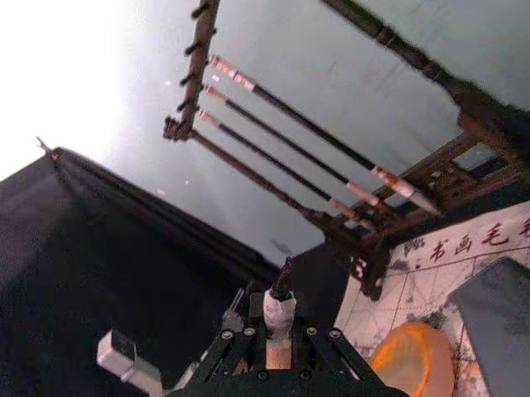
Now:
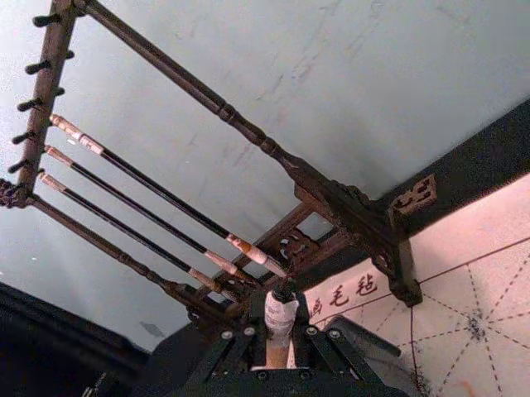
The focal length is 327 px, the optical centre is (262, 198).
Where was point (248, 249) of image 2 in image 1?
[394, 182]
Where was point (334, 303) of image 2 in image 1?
[489, 242]
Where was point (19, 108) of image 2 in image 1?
[185, 53]
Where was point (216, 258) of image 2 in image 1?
[358, 189]
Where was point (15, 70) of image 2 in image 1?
[168, 14]
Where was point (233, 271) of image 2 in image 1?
[374, 203]
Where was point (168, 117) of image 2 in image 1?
[307, 44]
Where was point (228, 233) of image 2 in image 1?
[373, 165]
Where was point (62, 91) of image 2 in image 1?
[215, 31]
